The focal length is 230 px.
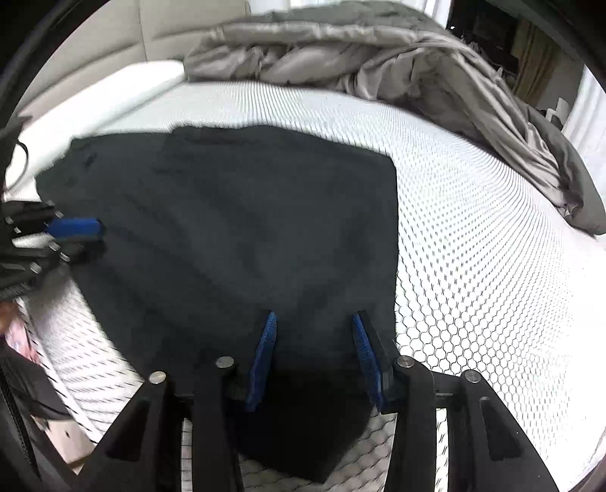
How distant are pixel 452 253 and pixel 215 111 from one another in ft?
1.473

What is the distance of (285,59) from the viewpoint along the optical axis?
0.412 m

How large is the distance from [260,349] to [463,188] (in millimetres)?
315

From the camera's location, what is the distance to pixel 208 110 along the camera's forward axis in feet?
1.179

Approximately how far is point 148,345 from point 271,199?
0.438 feet

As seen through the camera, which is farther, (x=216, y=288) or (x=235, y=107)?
(x=235, y=107)

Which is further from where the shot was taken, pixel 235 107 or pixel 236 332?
pixel 235 107

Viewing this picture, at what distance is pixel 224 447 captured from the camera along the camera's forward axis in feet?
0.127

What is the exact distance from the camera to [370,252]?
0.160m

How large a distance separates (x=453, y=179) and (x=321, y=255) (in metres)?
0.251

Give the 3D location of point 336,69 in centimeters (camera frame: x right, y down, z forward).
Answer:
(6.5, -45.4, 42.5)

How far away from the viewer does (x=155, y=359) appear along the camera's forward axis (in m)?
0.098

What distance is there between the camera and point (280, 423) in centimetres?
9.2

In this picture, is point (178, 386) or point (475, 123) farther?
point (475, 123)

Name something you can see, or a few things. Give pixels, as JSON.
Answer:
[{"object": "crumpled grey duvet", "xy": [379, 56]}, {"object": "white bolster", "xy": [124, 91]}]

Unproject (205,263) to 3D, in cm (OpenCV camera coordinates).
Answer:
(-6.6, 0.5, 13.6)

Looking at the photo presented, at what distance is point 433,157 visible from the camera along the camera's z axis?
1.008 feet

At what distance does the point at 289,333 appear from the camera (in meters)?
0.116
